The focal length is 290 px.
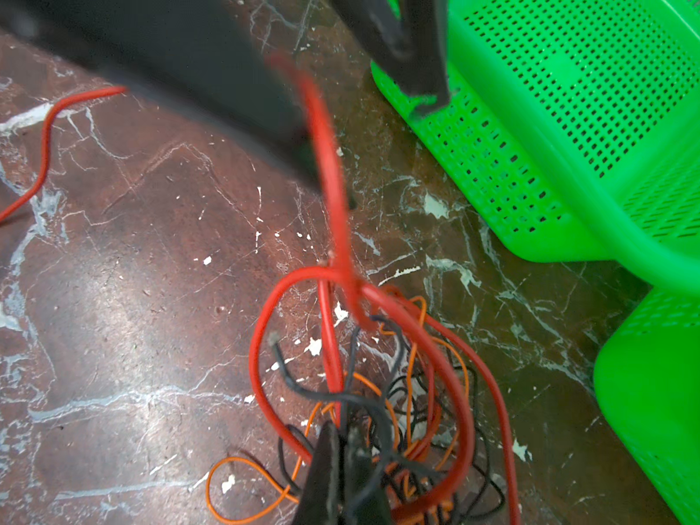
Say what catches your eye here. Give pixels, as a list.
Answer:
- cables (386,409)

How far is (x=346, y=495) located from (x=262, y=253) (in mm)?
144

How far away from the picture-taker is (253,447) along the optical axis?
0.163 metres

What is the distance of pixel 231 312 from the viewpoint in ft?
0.577

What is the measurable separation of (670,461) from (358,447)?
18.3cm

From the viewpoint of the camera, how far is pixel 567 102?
0.834ft

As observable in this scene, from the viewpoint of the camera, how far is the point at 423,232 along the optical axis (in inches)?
8.31

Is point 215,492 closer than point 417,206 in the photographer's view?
Yes

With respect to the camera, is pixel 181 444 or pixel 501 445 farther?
pixel 501 445

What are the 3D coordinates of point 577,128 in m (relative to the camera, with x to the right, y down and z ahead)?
(0.188, -0.104, 0.255)

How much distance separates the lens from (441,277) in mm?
206

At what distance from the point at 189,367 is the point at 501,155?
202 mm

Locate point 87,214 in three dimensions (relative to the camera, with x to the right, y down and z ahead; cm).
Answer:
(-16.0, -2.7, 17.3)

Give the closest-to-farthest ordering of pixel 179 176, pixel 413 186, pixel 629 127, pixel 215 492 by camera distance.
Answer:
pixel 215 492
pixel 179 176
pixel 413 186
pixel 629 127

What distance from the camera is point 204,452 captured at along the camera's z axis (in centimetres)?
15.8

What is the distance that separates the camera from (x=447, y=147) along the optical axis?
0.191 metres

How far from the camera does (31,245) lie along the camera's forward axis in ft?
0.537

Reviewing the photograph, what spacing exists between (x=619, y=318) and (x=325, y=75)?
0.275 meters
